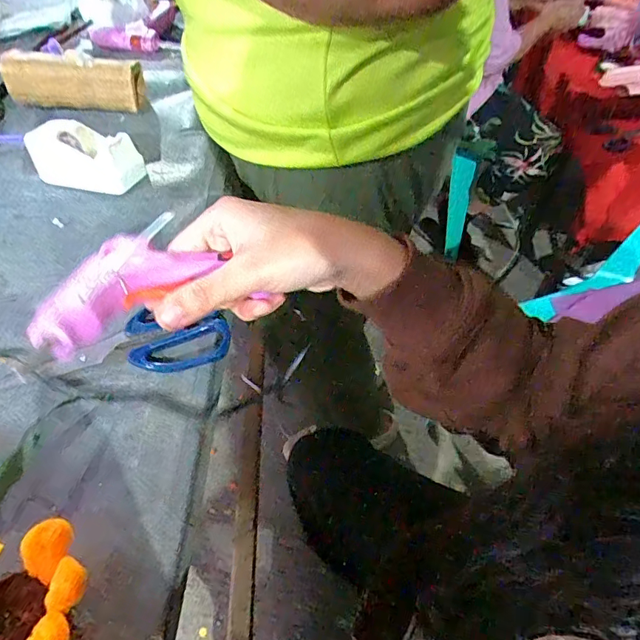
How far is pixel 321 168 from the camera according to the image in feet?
1.341

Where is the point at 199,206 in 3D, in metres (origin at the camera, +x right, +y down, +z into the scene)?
(-0.115, -0.108, 0.441)

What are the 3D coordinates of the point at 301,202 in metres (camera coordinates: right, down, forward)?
(-0.019, -0.117, 0.456)

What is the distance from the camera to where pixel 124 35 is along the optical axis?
655mm

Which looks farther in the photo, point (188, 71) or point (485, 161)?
point (485, 161)

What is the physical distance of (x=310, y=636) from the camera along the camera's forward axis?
2.844 feet

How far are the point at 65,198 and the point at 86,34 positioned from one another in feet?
1.252

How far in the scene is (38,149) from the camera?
437 mm

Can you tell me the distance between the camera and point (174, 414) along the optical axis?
32.1 cm

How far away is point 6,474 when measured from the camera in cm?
29.0

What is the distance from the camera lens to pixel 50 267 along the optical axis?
405 mm

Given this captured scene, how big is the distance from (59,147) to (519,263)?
129.1 cm

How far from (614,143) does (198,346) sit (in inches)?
43.18

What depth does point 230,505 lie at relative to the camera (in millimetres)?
1013

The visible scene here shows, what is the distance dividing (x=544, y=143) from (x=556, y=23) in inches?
14.68

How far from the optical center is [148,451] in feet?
0.997

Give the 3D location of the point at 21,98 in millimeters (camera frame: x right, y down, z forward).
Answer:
(-334, -247, 515)

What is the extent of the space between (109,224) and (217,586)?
0.797 metres

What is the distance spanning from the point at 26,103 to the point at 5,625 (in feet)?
1.716

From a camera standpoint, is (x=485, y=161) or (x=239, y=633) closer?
(x=239, y=633)

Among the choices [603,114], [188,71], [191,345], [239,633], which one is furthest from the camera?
[603,114]

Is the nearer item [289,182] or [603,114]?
[289,182]

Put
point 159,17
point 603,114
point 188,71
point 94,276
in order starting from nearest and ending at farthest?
point 94,276 → point 188,71 → point 159,17 → point 603,114
